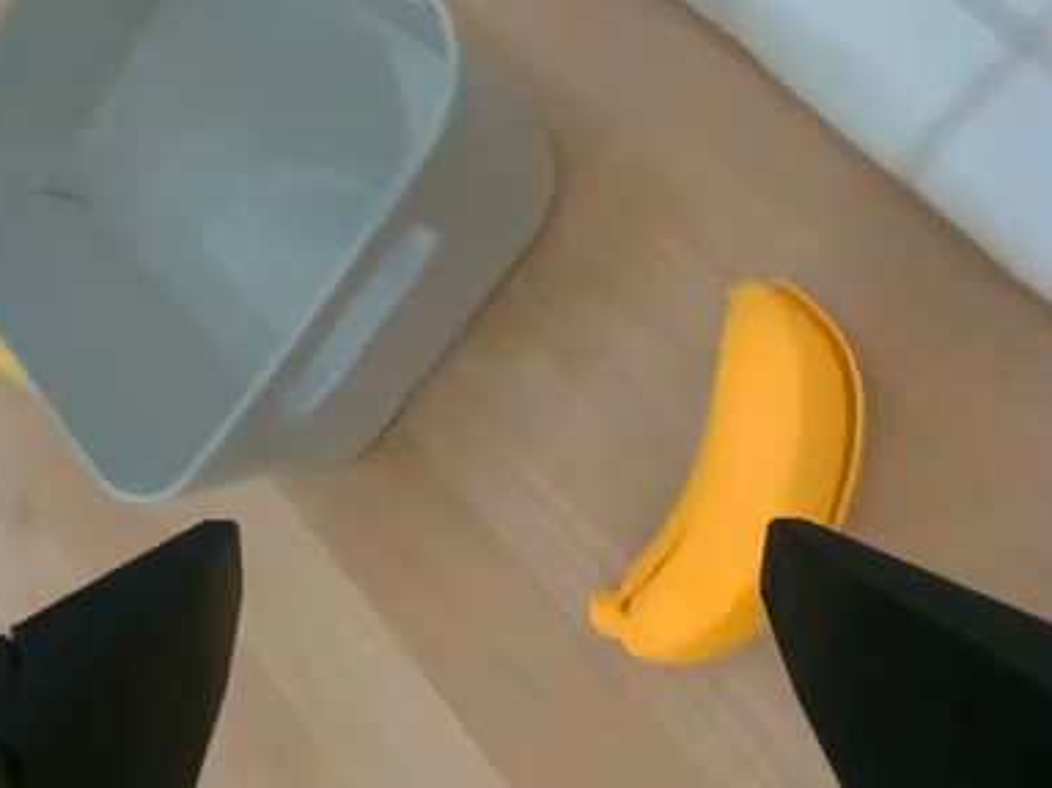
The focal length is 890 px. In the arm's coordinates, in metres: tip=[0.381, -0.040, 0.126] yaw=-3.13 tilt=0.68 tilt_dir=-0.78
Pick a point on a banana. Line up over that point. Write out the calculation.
Banana: pixel (781, 454)
Spot straight below the gripper: (715, 543)
Gap right in the image ≈ 0.015 m
Gap up in the image ≈ 0.020 m
Image right, in the arm's axes = (cos(yaw), sin(yaw)) = (cos(-3.13), sin(-3.13)) = (-1.000, -0.012)
Image up, in the arm's axes = (-sin(yaw), cos(yaw)) = (0.012, -1.000)
Move = gap right × image right + gap up × image up = 0.015 × (-1.000, -0.012) + 0.020 × (0.012, -1.000) = (-0.015, -0.020) m
Target = tip + move = (0.381, -0.040) + (-0.015, -0.020) = (0.366, -0.060) m
Length of the move = √((-0.015)² + (-0.020)²) = 0.025 m
Lined up to begin with (within 0.02 m)? 0.025 ≥ 0.02, so no
